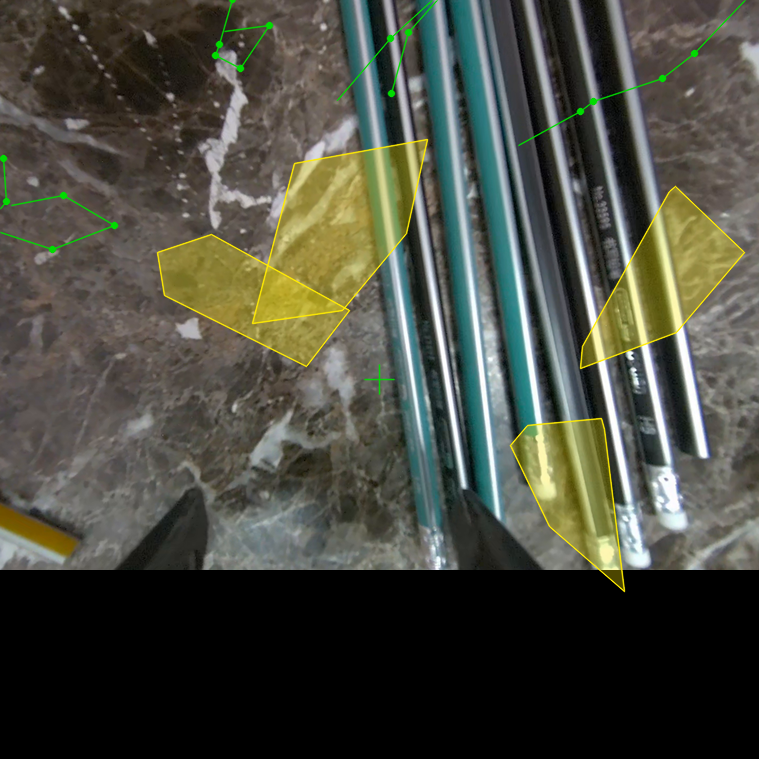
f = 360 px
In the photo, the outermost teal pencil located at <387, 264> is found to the right of the gripper.
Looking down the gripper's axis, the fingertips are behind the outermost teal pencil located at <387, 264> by 3.6 centimeters.
